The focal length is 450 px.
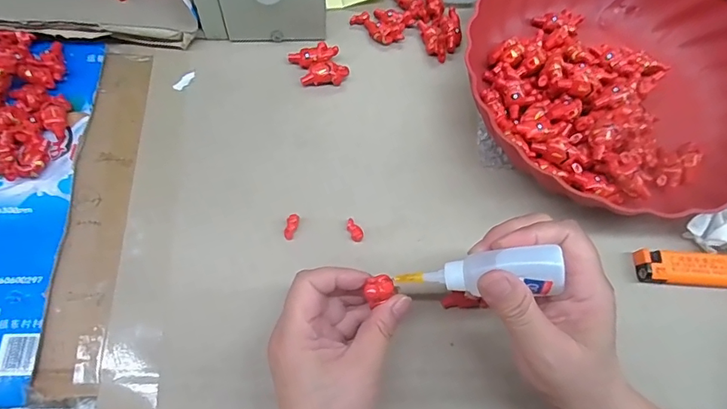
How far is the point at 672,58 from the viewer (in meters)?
0.423

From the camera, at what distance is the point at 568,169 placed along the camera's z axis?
338mm

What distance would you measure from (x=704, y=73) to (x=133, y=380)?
51.5 cm

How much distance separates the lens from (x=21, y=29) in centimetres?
36.8

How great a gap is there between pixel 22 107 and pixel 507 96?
1.255 ft

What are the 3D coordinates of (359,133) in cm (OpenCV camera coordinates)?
(-0.4, -5.9, 37.6)

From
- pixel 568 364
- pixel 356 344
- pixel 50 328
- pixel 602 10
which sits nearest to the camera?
pixel 568 364

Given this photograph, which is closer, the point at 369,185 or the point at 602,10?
the point at 369,185

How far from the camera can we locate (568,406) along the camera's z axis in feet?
0.791

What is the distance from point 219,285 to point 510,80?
0.275 meters

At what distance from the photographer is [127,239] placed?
12.81 inches

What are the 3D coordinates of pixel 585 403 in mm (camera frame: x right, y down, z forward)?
(117, 105, 239)

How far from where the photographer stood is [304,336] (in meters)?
0.248

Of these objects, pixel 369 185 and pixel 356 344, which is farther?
pixel 369 185

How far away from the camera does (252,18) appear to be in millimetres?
385

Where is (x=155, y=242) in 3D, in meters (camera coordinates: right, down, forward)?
(-0.153, 0.028, 0.327)

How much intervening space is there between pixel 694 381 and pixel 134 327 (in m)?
0.389

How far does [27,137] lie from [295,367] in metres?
0.273

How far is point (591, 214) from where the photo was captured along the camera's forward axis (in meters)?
0.356

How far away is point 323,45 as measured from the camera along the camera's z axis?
395 millimetres

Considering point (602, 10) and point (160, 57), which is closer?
point (160, 57)

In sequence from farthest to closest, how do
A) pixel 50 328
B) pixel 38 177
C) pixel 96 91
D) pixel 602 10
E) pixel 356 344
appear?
pixel 602 10 > pixel 96 91 > pixel 38 177 > pixel 50 328 > pixel 356 344
